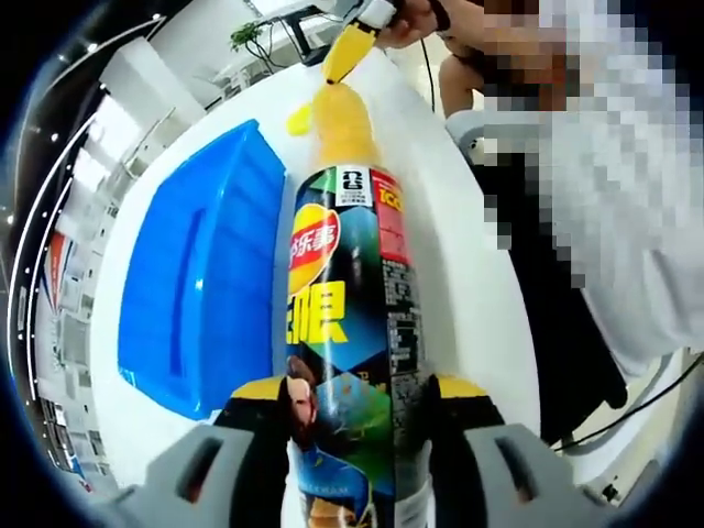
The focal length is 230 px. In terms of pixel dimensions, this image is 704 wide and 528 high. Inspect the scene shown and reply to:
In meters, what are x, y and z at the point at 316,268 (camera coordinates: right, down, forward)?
(-0.017, 0.001, 0.090)

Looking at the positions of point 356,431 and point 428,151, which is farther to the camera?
point 428,151

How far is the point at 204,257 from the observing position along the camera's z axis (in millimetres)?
104

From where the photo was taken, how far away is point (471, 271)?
0.138 metres

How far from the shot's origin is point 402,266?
97 millimetres

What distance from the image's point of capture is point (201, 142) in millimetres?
372

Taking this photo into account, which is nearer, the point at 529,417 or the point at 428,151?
the point at 529,417

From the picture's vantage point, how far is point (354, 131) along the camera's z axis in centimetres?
12.3

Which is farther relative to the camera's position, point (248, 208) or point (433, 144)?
point (433, 144)

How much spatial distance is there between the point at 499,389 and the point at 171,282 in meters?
0.318

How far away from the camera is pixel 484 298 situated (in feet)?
0.425

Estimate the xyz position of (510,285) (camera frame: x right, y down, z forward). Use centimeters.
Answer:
(9.8, 1.2, 12.7)

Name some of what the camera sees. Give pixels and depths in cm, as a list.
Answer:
- chip can (347, 330): 8.0 cm

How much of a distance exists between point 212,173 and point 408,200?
202mm

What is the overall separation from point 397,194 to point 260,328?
12.1 centimetres

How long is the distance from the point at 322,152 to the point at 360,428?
0.438ft

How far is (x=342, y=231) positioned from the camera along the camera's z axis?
3.67 inches

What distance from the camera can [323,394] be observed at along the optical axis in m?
0.073
